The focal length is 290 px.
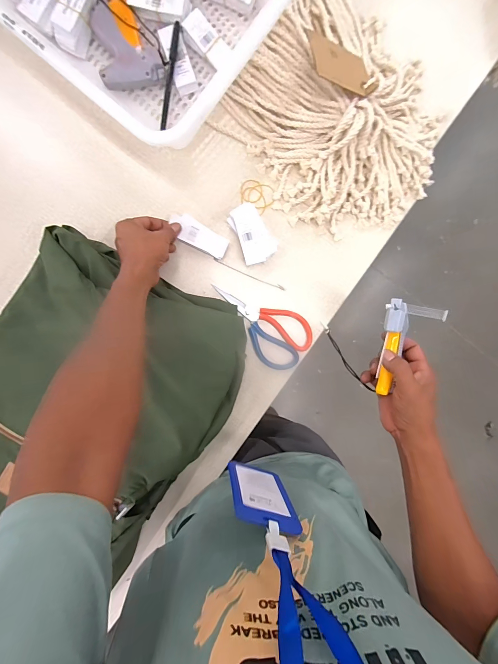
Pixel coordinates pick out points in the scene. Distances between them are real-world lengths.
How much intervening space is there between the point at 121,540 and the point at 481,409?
1736mm

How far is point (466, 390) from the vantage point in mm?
1494

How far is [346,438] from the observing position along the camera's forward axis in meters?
1.368

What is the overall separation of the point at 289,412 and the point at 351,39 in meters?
1.180

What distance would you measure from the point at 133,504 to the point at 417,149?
0.710 metres

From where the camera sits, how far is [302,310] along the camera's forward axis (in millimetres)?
502

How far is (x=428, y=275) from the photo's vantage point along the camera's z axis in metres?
1.317

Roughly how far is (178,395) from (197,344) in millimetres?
80

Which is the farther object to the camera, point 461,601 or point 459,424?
point 459,424

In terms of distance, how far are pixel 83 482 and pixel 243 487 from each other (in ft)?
0.525

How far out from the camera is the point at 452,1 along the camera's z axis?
504 millimetres

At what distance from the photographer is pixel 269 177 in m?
0.482

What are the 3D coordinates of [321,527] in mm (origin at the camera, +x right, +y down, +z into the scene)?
(72, 195, 285)

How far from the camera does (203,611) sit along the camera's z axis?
0.200m

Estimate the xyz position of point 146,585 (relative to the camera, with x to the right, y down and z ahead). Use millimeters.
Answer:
(-93, 231, 261)

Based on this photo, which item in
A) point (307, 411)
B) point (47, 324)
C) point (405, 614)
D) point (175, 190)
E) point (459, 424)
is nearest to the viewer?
point (405, 614)

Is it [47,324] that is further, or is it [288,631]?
[47,324]

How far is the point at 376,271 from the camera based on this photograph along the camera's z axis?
1312 mm

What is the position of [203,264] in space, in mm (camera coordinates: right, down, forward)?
(-78, -115, 486)

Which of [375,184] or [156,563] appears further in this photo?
[375,184]

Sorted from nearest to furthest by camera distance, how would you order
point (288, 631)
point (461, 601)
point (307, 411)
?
point (288, 631) → point (461, 601) → point (307, 411)

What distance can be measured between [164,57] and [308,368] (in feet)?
3.681

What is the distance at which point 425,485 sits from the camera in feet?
1.113
